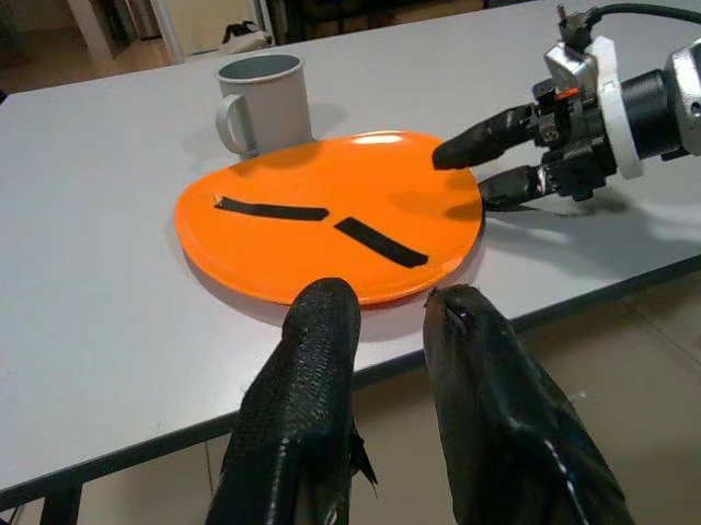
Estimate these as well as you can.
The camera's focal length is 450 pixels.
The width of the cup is 0.080 m.
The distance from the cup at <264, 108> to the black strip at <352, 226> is 0.147 m.
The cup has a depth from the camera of 0.395 m.
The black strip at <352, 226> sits 0.337 m from the camera.
